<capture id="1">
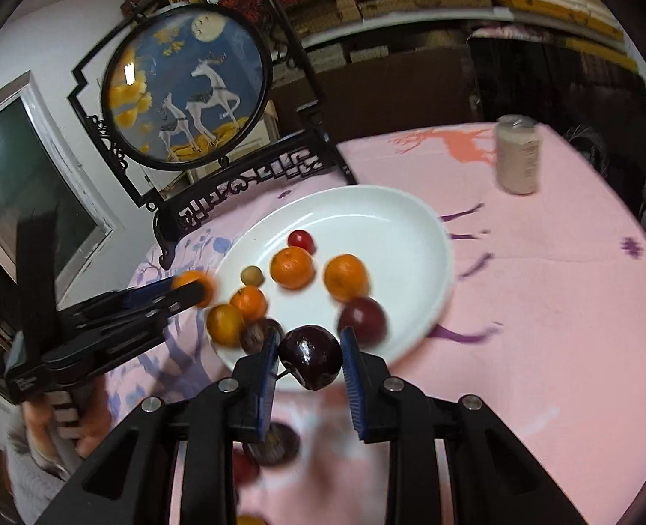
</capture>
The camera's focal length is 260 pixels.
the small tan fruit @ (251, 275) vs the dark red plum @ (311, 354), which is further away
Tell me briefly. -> The farther one is the small tan fruit.
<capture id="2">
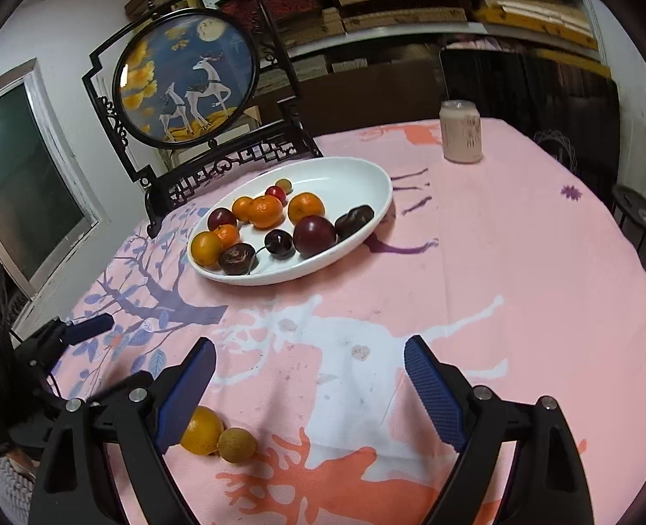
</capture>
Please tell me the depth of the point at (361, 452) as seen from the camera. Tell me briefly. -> Looks like 0.12 metres.
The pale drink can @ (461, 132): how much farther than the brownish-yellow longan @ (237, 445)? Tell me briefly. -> 0.18 metres more distance.
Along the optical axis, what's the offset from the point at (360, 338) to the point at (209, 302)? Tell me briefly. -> Around 0.08 metres deeper.
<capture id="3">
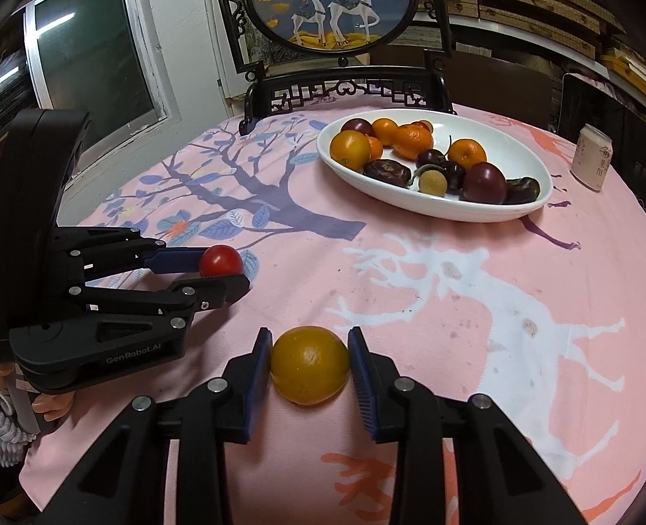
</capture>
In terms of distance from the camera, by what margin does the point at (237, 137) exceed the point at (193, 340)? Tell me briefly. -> Around 0.28 metres deeper.
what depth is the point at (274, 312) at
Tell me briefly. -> 0.16 metres.
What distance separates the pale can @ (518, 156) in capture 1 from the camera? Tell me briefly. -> That's 0.23 metres.
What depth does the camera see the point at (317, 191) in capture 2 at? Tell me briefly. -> 0.36 metres.
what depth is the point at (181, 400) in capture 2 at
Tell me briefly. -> Looks like 0.07 metres.
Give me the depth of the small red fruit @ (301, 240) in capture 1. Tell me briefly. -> Roughly 0.29 metres from the viewpoint.
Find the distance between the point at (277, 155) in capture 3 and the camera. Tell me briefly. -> I'd estimate 0.32 metres.
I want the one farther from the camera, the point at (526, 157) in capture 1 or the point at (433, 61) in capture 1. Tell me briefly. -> The point at (433, 61) in capture 1, by depth.
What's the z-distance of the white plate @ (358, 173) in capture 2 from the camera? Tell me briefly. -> 0.34 metres or so.
